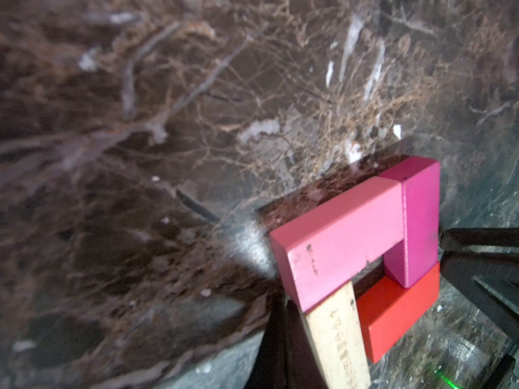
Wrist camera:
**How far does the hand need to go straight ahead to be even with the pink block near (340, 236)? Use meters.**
0.005 metres

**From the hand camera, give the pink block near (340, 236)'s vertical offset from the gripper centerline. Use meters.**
0.035 metres up

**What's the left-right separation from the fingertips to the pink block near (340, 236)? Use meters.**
0.022 metres to the right

